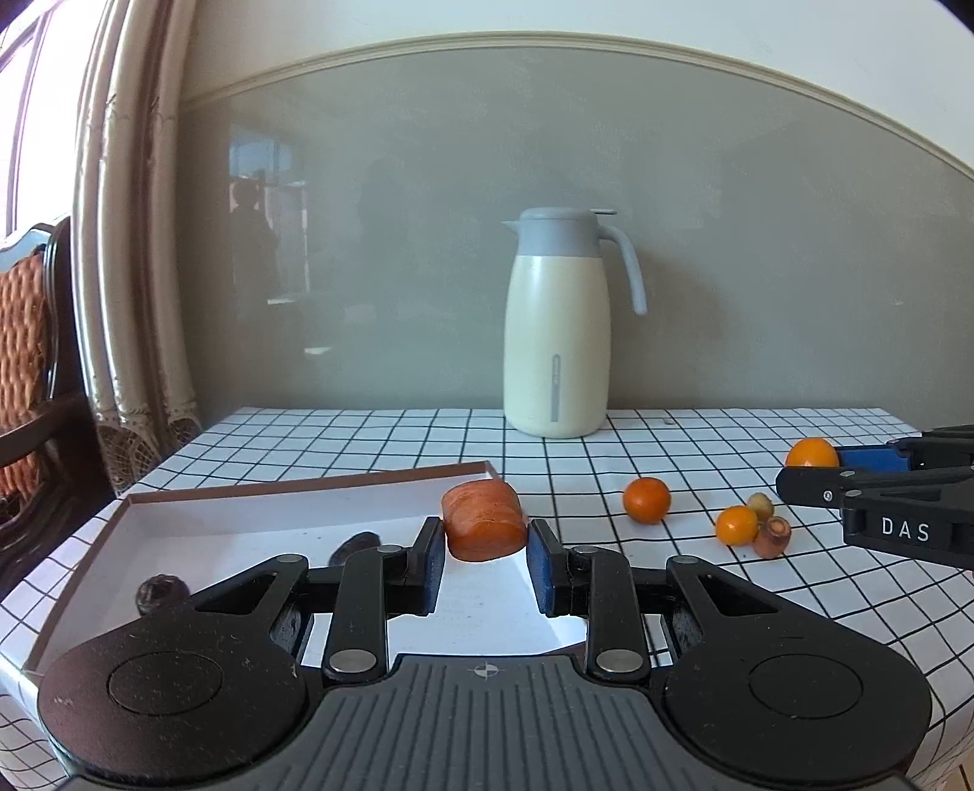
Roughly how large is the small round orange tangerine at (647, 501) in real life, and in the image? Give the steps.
Actual size ≈ 3.9 cm
Opposite edges: (647, 477), (647, 523)
Size in pixels = 523 - 477 = 46 px
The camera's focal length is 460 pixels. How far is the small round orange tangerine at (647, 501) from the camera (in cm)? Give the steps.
Depth = focal length × actual size / size in pixels = 460 × 3.9 / 46 = 39.0 cm
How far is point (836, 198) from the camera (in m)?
0.533
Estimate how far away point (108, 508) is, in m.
0.363
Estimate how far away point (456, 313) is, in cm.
64.3
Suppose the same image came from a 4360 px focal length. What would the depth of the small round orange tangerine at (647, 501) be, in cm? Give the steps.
Depth = focal length × actual size / size in pixels = 4360 × 3.9 / 46 = 369.7 cm
